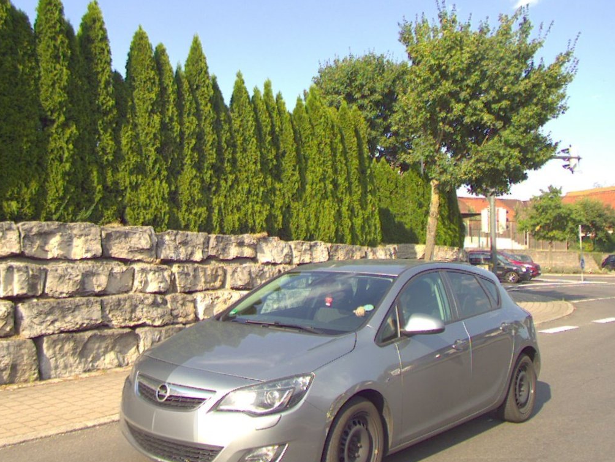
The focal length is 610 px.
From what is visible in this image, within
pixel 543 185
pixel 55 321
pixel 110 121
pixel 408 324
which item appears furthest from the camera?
pixel 543 185

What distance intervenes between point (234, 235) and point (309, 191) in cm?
282

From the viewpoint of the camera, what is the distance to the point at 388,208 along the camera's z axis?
19.0 meters

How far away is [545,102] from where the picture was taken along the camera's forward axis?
16.2 m

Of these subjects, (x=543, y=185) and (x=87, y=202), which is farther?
(x=543, y=185)

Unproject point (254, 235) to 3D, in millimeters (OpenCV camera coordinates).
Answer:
(-948, 69, 10713)

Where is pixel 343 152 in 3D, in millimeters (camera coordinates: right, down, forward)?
(752, -1697, 14189)

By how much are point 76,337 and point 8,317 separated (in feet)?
3.01

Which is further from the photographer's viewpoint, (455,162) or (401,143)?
(401,143)

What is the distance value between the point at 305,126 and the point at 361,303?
26.1 feet

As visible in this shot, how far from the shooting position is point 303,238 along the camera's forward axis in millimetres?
11972

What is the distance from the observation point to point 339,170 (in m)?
14.0

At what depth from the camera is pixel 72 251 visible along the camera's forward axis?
7.61 m

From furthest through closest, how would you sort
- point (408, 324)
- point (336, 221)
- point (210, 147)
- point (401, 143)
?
1. point (401, 143)
2. point (336, 221)
3. point (210, 147)
4. point (408, 324)

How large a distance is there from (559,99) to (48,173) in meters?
14.2

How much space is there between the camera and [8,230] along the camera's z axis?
22.4ft

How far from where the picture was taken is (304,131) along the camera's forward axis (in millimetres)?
13089

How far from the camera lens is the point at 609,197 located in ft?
250

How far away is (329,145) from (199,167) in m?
4.12

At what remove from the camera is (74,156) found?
26.2 feet

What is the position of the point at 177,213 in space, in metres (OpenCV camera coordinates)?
(-2.06, -0.27, 9.53)

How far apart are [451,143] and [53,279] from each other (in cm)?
1316

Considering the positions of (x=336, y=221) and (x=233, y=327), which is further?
(x=336, y=221)
